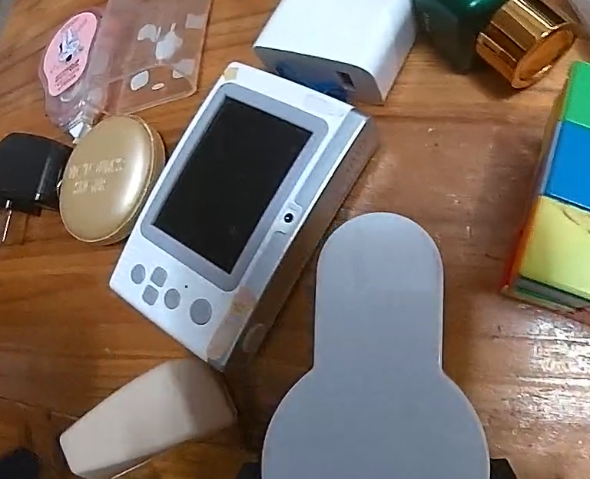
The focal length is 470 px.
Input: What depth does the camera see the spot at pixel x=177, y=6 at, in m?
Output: Roughly 0.194 meters
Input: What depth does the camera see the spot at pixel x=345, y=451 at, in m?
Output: Roughly 0.085 meters
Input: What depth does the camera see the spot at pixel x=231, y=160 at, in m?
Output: Roughly 0.142 meters
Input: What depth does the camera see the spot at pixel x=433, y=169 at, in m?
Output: Roughly 0.146 meters
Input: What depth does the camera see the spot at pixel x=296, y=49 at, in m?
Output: Roughly 0.141 meters
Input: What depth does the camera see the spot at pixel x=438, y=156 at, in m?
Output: Roughly 0.146 meters
